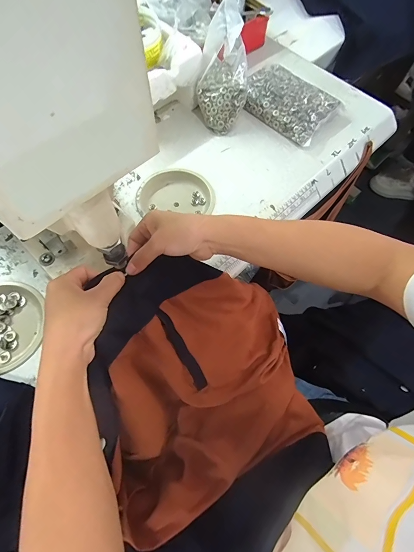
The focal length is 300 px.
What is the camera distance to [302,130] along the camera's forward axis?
0.52m

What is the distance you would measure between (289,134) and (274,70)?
0.14 meters

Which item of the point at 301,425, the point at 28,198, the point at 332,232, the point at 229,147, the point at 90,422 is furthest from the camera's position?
the point at 229,147

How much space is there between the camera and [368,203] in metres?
1.44

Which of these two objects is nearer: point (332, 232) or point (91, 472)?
point (91, 472)

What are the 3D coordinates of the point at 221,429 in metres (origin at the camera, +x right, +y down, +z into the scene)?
(0.022, 0.230, 0.449)

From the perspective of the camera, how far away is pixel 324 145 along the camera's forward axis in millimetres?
534

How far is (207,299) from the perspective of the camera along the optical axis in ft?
1.33

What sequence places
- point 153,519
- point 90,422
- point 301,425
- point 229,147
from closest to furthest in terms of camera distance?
point 90,422 < point 153,519 < point 301,425 < point 229,147

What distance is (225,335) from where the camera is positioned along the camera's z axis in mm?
425

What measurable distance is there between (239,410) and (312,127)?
492mm

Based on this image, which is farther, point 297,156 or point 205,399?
point 297,156

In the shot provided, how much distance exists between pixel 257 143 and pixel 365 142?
0.651 ft

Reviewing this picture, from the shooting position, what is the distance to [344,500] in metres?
0.22

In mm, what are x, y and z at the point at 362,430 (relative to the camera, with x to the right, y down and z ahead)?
(233, 232, 447)

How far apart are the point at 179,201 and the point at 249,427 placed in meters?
0.37

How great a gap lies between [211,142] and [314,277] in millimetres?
322

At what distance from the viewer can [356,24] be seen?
649mm

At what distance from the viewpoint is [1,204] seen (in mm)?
157

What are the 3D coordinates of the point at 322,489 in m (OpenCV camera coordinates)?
(0.094, 0.174, 0.244)

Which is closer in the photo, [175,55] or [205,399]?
[205,399]

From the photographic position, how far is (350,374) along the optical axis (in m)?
0.58

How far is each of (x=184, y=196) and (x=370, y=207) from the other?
127.8 cm
